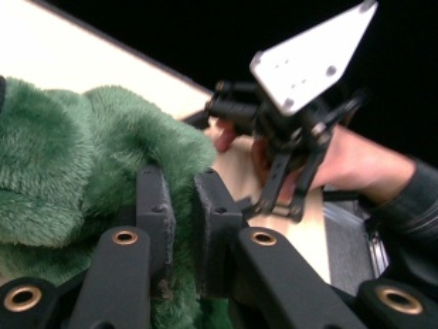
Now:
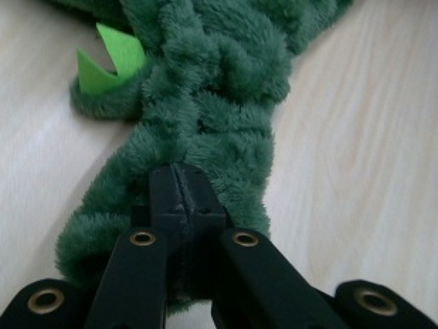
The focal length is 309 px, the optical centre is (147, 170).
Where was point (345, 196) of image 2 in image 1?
out of view
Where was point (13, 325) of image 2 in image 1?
on the gripper
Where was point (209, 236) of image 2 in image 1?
on the gripper
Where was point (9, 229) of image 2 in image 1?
out of view
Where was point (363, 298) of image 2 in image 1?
on the gripper
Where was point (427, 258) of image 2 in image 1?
out of view
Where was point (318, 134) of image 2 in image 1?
out of view
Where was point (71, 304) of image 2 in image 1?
on the gripper
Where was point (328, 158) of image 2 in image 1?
out of view
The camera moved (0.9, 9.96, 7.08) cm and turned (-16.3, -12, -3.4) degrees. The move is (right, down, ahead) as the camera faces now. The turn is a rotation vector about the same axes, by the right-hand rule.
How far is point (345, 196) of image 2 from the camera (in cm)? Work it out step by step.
In image 1: out of view, so can't triangulate
Depth by eye ≈ 13.2 cm
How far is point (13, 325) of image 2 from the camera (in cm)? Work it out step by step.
In image 1: it moves with the camera, so can't triangulate
Depth by eye ≈ 5.1 cm
